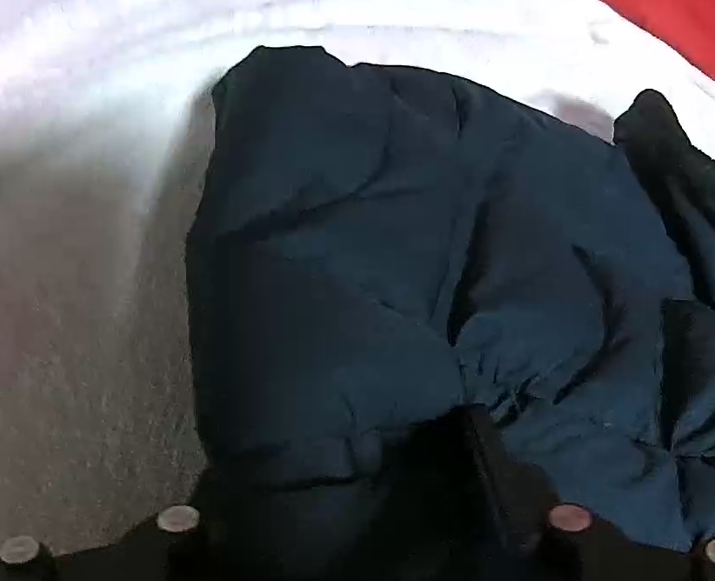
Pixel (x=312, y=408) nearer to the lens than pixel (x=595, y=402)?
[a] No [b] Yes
b
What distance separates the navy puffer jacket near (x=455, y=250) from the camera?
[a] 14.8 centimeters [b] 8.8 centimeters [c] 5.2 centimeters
a
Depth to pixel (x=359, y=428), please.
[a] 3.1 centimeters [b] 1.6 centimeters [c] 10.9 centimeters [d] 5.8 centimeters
c
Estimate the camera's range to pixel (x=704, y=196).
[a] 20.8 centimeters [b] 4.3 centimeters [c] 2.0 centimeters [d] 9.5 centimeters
a
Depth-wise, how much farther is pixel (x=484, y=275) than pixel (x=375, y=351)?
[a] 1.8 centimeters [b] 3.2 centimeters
b
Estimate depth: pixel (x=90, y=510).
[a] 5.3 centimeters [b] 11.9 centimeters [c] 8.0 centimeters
b
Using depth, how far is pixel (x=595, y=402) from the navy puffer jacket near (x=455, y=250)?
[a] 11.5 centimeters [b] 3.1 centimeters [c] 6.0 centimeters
c
